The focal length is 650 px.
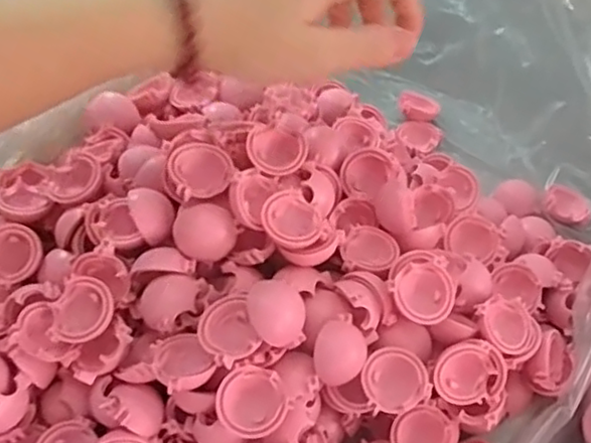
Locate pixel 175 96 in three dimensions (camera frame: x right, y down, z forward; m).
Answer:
(-0.072, -0.077, 0.414)

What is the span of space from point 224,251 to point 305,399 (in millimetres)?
80

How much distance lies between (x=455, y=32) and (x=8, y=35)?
306 mm

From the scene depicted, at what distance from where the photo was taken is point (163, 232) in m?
0.32

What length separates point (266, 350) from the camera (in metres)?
0.29

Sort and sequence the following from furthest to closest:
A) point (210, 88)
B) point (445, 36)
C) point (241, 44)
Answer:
point (445, 36) > point (210, 88) > point (241, 44)

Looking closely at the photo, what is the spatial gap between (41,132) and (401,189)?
8.25 inches

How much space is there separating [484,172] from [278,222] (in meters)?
0.19

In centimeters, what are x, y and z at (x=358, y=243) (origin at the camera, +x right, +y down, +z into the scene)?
(3.4, 1.1, 33.2)

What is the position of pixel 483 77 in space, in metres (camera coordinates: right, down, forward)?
(0.134, -0.102, 0.451)

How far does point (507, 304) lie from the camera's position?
1.045 feet

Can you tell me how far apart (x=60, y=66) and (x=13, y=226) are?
0.10 metres

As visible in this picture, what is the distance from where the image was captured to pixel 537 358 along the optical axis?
31.3cm

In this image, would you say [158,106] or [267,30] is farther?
[158,106]

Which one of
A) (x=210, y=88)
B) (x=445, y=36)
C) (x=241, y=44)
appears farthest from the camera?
(x=445, y=36)

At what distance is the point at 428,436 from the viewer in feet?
1.00

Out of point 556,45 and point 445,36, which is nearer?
point 556,45

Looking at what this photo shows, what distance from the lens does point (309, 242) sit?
11.92 inches

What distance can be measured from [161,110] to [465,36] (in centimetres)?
21.7

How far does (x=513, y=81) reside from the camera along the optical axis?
1.437 ft

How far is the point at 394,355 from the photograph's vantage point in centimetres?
29.8

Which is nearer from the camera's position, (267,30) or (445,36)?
(267,30)

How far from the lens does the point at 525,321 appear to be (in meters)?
0.32
